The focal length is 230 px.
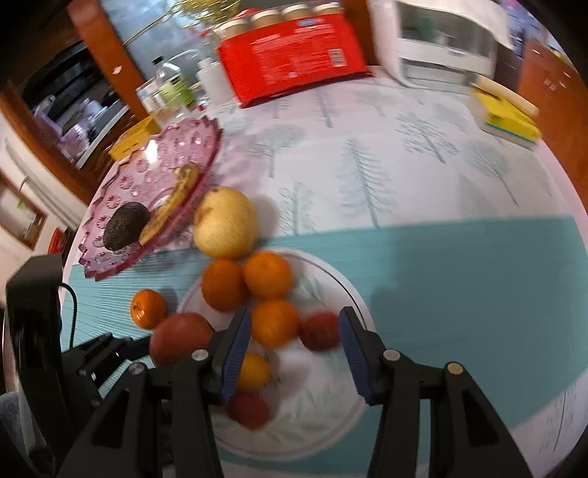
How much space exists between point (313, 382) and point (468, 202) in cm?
24.9

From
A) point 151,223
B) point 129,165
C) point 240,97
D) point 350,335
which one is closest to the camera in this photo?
point 350,335

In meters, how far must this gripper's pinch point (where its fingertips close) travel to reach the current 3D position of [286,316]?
0.035

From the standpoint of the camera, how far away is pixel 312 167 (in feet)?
0.866

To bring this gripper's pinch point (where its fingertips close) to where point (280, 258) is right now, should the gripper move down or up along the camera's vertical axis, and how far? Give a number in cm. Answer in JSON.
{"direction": "up", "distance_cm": 3.2}

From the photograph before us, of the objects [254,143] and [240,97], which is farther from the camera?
[240,97]

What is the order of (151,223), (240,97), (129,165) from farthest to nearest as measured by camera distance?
(240,97), (129,165), (151,223)

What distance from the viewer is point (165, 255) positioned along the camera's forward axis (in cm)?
25.6

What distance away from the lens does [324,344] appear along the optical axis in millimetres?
153

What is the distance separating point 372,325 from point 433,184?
175 mm

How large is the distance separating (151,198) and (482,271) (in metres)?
0.467

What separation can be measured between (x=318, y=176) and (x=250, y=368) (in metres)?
0.215

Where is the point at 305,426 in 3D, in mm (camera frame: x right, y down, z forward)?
(9, 143, 144)

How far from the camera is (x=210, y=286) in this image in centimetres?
17.8

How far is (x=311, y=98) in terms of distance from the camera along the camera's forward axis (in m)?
0.355

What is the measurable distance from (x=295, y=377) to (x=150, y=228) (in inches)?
8.98

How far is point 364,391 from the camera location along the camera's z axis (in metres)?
0.065

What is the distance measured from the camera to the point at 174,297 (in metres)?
0.226

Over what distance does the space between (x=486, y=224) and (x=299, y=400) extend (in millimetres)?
259

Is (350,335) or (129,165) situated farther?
(129,165)

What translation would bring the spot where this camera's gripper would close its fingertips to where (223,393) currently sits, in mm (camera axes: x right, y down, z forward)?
(-26, 12, -66)

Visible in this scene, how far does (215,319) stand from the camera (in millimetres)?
204

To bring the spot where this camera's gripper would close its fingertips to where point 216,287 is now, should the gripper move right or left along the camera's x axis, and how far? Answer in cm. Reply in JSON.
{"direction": "left", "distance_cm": 6.6}

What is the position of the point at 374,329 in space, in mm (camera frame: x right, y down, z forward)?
(66, 63, 169)

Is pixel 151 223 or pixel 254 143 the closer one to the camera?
pixel 151 223

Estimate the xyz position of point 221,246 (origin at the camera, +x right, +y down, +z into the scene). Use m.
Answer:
(-0.064, -0.005, 0.188)

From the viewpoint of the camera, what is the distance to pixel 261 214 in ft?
0.813
